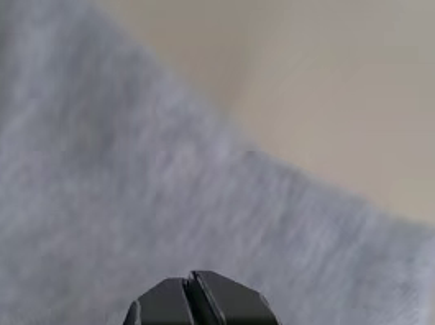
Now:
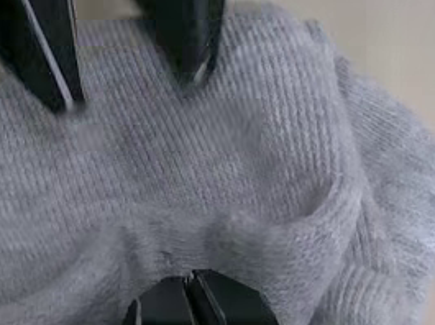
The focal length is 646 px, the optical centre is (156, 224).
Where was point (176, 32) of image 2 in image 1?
moved
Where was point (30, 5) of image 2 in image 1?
moved
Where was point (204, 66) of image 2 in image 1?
moved
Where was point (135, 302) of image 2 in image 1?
on the gripper
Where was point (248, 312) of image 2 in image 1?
on the gripper
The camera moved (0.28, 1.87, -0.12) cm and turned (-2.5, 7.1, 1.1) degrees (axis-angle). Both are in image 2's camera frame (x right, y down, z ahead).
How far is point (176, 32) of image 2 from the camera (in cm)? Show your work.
Match in image 1: it moved, so can't triangulate
Estimated depth ≈ 9.6 cm
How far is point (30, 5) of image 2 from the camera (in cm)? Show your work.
Match in image 1: it moved, so can't triangulate
Estimated depth ≈ 9.6 cm
